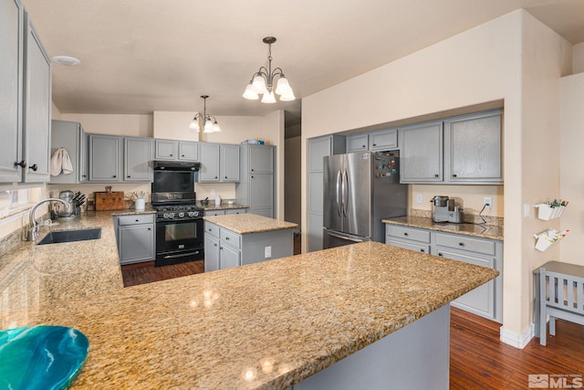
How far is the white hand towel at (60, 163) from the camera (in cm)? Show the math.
Edges: (58, 148), (58, 175)
Real span ≈ 33.6 cm
Span in the image = 175 − 148 = 27 px
Focal length ≈ 290 px
Distance from the camera = focal length × real span ÷ span in the image = 290 × 33.6 ÷ 27 = 360.9 cm
